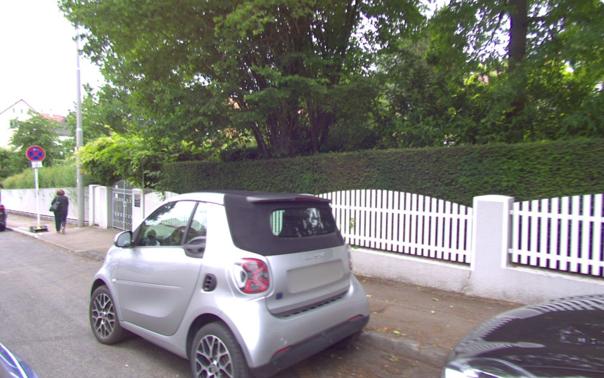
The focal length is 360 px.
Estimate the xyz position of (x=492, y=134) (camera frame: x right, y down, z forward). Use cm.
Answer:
(372, -104, 700)

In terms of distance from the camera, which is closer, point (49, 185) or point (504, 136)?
point (504, 136)

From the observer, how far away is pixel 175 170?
35.7ft

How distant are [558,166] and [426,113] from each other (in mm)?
3328

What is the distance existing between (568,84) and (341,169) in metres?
4.28

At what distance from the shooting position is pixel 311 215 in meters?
3.09

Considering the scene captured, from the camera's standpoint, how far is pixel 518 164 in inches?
192

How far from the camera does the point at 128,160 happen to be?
1147 cm

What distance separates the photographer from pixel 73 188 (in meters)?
16.4

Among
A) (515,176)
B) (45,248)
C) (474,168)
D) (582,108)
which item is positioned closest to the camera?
(515,176)

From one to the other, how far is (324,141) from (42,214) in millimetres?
17969

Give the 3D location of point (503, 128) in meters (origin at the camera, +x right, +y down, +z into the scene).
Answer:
(3.99, -1.16, 7.10)

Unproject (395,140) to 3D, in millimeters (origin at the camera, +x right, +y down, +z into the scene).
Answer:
(2060, -1047, 7973)

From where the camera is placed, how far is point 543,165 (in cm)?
470

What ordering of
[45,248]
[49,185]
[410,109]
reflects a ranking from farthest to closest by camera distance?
1. [49,185]
2. [45,248]
3. [410,109]

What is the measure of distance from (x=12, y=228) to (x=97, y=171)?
753 centimetres

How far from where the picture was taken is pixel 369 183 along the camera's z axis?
21.0 ft

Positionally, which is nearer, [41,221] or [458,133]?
[458,133]

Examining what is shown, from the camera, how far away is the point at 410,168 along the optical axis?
5.85 metres

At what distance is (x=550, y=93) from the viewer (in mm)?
6231

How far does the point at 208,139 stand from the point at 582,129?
798 cm

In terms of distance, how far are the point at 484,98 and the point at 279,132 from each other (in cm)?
466

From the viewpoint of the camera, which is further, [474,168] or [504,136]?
[504,136]
